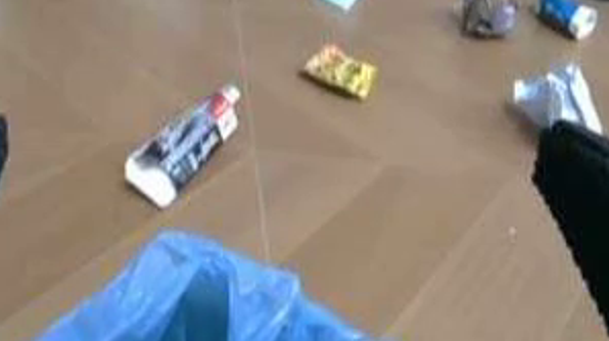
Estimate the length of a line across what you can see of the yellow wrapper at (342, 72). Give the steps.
Physical size ~ 10.9 cm
Endpoints: (313, 57), (371, 87)
Size in the image = sqrt((371 - 313)**2 + (87 - 57)**2) = 65 px
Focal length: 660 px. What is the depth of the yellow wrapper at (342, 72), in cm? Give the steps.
Depth = focal length * physical size / size in the image = 660 * 10.9 / 65 = 110.7 cm
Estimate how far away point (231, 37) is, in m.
1.204
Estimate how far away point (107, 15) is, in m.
1.207
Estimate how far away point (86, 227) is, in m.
0.814
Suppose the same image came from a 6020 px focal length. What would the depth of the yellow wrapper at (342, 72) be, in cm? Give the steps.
Depth = focal length * physical size / size in the image = 6020 * 10.9 / 65 = 1009.5 cm
